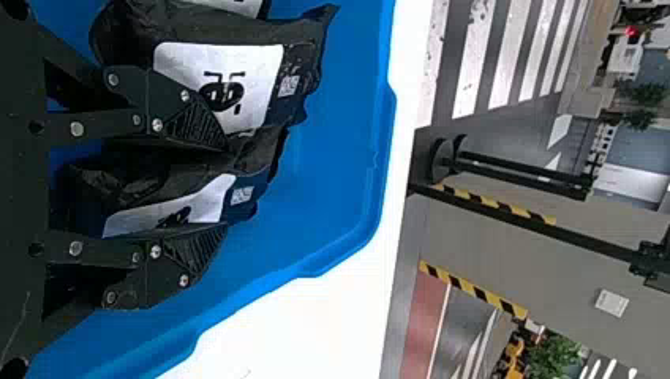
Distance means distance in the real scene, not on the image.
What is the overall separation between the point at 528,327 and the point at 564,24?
7.60 m

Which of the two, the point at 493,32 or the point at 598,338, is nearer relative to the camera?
the point at 598,338

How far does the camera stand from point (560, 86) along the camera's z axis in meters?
5.06

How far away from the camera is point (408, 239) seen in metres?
2.42

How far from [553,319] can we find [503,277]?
1.211ft

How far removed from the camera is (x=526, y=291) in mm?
2187

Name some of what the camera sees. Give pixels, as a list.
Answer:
- black packet (177, 207)

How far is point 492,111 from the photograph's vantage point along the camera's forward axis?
3.02 m

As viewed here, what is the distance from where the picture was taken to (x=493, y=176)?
7.102 ft

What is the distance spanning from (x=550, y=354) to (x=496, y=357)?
170.4 centimetres

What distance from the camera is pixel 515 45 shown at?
9.796ft

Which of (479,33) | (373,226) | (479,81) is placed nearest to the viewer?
(373,226)

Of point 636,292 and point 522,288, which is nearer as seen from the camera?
point 636,292

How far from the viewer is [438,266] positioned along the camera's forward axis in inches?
101.64

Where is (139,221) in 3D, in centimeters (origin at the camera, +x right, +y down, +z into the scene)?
(-9.8, 1.7, 17.0)

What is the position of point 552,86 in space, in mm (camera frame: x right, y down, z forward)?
(2952, -1395, 4616)

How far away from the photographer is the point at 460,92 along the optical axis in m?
2.39

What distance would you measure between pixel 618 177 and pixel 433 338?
29.265ft
